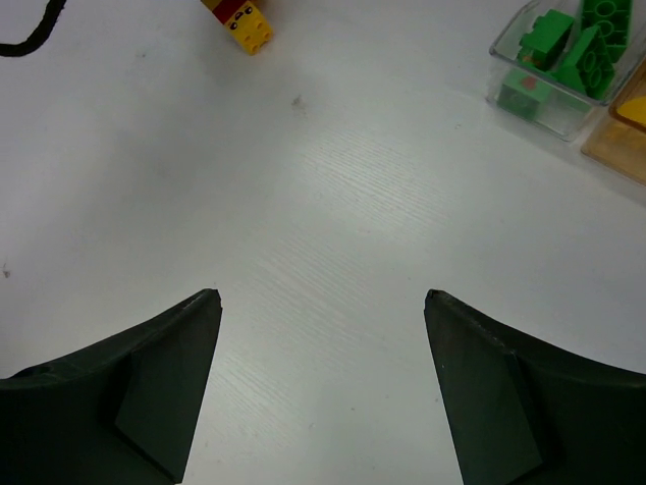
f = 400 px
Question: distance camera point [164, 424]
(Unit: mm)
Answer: 99 millimetres

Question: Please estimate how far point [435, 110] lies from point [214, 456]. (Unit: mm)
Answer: 338 millimetres

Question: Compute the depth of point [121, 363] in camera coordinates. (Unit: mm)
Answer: 81 millimetres

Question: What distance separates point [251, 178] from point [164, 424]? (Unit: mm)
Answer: 284 millimetres

